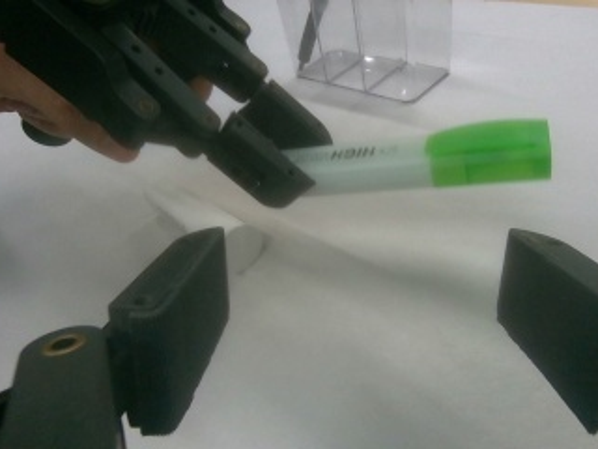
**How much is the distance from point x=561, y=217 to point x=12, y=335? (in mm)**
291 mm

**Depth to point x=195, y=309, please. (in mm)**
78 mm

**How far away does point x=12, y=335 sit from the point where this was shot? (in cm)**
22 cm

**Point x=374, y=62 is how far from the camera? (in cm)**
29 cm

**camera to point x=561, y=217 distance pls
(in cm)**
19 cm

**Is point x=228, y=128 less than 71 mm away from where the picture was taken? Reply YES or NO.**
NO

